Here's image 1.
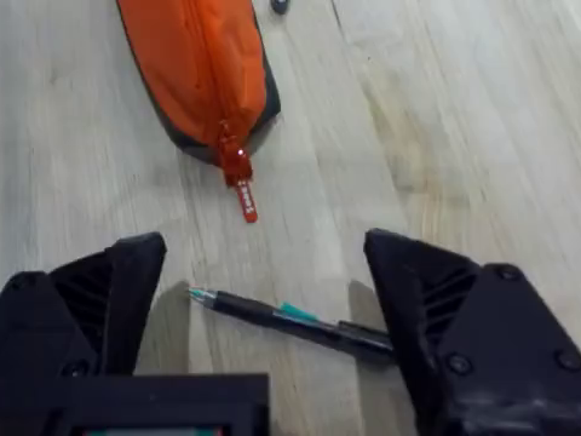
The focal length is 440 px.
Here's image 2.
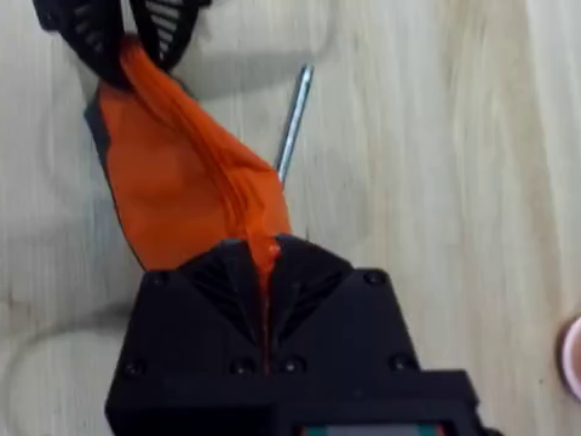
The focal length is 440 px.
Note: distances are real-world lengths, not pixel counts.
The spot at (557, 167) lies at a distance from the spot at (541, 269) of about 9.4 cm.
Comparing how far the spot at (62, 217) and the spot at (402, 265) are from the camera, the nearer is the spot at (62, 217).
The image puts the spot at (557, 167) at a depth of 41.2 cm.
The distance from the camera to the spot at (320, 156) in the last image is 35.4 cm.
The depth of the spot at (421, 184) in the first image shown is 29.8 cm.
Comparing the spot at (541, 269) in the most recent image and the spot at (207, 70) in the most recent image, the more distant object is the spot at (541, 269) in the most recent image.
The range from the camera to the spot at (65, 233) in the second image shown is 29.9 cm.
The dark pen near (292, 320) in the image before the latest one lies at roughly 25.3 cm from the camera.
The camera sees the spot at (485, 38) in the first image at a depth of 34.3 cm.
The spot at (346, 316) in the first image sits 26.6 cm from the camera.
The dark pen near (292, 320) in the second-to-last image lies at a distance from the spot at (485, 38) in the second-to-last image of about 25.9 cm.
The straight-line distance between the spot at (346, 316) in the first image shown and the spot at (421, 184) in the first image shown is 10.2 cm.
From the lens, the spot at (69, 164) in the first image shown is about 27.9 cm away.
